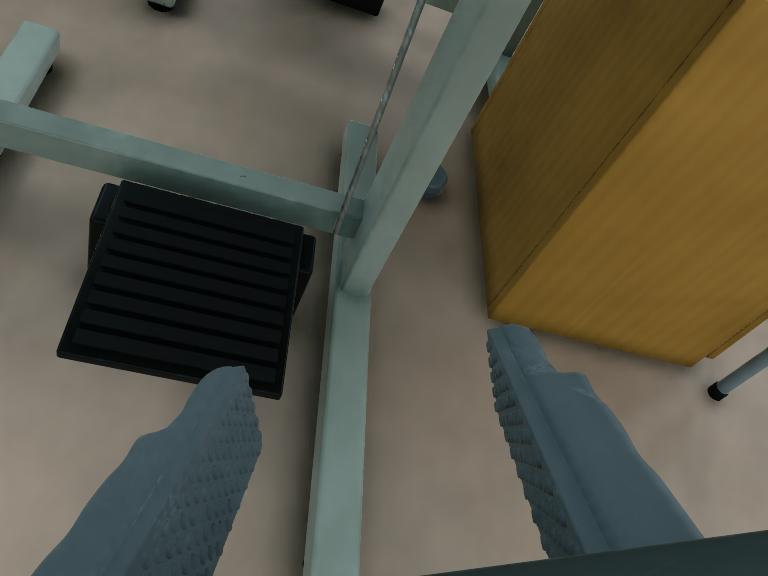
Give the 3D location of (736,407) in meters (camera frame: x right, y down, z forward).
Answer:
(0.552, 0.187, 1.086)

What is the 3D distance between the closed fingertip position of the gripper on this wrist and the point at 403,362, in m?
0.73

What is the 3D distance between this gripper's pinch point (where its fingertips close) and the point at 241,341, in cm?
49.6

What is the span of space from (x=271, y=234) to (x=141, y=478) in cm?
63.9

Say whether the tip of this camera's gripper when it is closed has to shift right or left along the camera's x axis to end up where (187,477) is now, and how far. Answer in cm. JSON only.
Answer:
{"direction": "left", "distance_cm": 3.4}

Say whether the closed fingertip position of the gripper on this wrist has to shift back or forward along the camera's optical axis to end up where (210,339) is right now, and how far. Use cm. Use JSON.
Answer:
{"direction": "forward", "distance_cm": 46.6}

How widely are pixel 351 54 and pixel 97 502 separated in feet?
4.18

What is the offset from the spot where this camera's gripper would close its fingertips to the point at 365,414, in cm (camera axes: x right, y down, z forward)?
(-1.8, 11.6, 59.9)

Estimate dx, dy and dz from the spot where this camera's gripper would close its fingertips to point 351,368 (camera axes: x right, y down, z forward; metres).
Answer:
(-0.035, 0.068, 0.627)

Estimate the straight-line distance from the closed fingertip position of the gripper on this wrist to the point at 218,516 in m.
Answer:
0.06

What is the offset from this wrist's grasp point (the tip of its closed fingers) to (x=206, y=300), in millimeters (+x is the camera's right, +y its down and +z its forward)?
(-169, -14, 490)

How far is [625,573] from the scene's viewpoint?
6.7cm

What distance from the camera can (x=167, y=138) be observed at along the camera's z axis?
3.304 feet

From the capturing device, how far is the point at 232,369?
180 millimetres

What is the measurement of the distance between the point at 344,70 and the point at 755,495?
95.7 cm

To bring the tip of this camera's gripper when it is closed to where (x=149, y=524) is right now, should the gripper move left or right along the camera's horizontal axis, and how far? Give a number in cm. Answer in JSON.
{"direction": "left", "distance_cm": 3.5}

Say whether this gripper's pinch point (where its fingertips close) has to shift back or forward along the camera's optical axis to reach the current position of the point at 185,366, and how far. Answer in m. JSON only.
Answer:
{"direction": "forward", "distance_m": 0.444}

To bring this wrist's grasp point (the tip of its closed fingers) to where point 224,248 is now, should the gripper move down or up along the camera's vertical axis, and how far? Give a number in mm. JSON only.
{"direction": "up", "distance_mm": 68}

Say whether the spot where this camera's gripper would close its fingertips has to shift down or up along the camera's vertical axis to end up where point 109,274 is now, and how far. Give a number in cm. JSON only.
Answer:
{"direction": "up", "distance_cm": 3.9}

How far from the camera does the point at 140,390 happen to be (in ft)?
2.51
